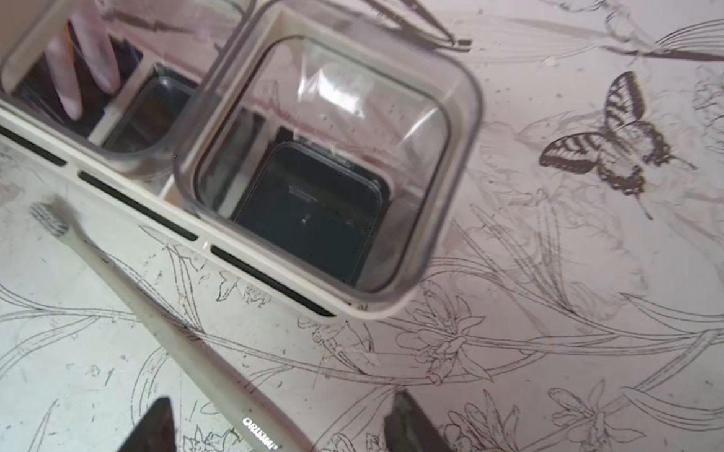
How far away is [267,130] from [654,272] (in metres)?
0.223

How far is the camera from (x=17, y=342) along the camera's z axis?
181 mm

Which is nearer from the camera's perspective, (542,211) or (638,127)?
(542,211)

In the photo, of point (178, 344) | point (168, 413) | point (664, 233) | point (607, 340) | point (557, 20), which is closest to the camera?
point (168, 413)

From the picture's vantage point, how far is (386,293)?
5.01 inches

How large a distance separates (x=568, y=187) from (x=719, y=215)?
87mm

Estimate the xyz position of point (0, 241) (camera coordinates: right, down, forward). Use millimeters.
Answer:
(-187, 9, 188)

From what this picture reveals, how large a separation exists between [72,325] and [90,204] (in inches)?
2.30

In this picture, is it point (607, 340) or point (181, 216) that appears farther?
point (607, 340)

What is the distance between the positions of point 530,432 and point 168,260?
19.5cm

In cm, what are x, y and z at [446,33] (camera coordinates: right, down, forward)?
(5.2, -11.7, 27.5)

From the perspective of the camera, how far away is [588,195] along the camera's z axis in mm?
269

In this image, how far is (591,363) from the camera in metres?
0.246

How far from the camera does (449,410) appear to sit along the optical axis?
8.82 inches

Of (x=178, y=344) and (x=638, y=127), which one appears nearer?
(x=178, y=344)

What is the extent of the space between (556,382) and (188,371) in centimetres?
18.2

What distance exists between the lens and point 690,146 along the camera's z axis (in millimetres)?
291

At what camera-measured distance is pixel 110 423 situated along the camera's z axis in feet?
0.609

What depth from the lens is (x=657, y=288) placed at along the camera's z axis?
10.41 inches

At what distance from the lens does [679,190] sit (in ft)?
0.926

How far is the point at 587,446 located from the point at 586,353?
0.040 m

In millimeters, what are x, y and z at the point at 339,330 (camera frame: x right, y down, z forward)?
(-14, 49, 220)

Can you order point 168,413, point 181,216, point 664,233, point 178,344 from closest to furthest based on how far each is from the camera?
point 168,413 → point 181,216 → point 178,344 → point 664,233
